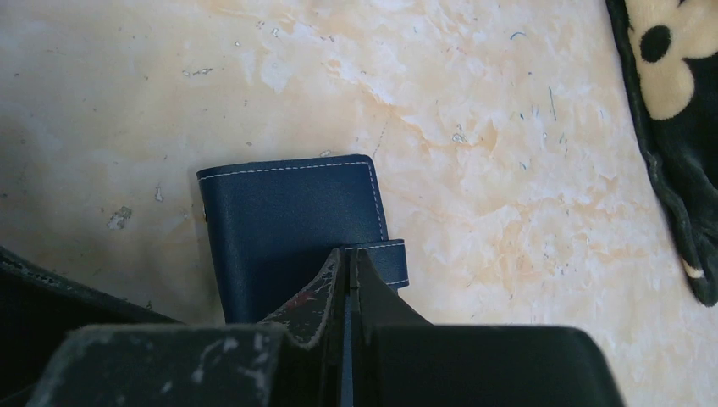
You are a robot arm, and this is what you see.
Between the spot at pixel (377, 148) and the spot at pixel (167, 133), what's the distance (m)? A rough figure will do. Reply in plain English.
Measured point to point, the spot at pixel (377, 148) and the spot at pixel (167, 133) are 0.09m apart.
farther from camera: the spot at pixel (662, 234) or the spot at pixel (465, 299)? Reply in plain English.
Comparing the spot at pixel (662, 234) with the spot at pixel (465, 299), the object at greater depth is the spot at pixel (662, 234).
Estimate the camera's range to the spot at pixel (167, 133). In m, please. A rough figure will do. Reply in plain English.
The distance between the lens and the spot at pixel (167, 133) is 0.14m.
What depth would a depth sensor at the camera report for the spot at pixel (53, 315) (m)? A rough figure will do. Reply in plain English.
As far as I can tell, the spot at pixel (53, 315) is 0.08m from the camera.
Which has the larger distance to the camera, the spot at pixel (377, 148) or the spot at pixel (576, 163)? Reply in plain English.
Comparing the spot at pixel (377, 148) with the spot at pixel (576, 163), the object at greater depth is the spot at pixel (576, 163).
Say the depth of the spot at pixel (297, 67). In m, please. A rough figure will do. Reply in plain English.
The spot at pixel (297, 67) appears at a camera distance of 0.17m.
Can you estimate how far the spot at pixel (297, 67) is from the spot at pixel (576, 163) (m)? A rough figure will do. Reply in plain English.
The straight-line distance between the spot at pixel (576, 163) and the spot at pixel (297, 67) is 0.22m.
